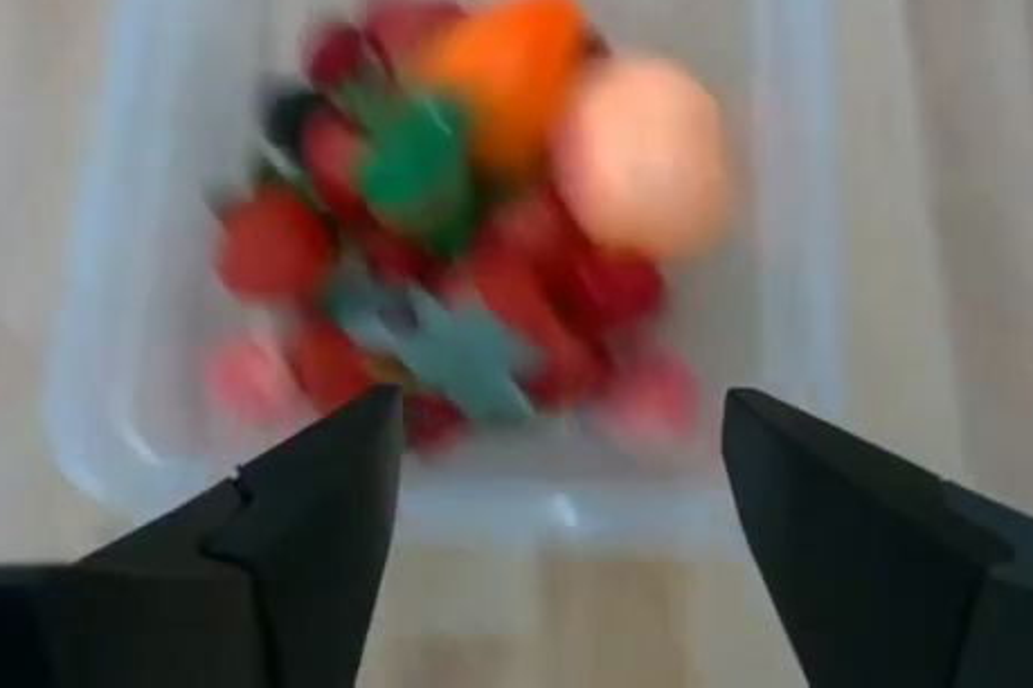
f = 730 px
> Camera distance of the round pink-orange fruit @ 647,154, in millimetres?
169
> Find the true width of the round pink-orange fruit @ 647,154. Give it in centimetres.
4.5
